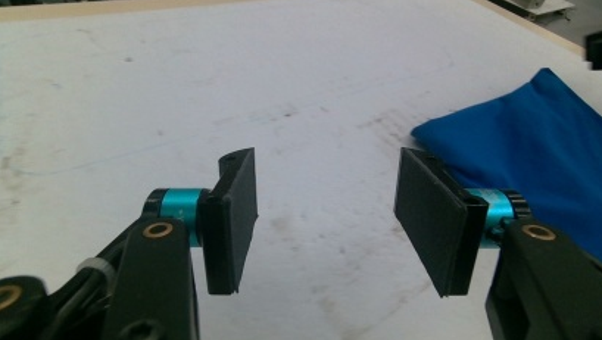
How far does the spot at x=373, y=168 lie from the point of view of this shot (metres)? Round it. 0.23 metres
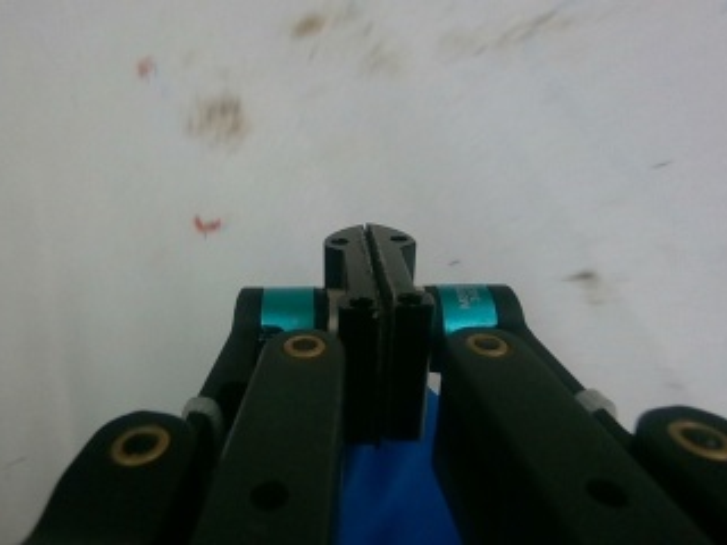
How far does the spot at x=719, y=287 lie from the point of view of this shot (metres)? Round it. 0.17 metres
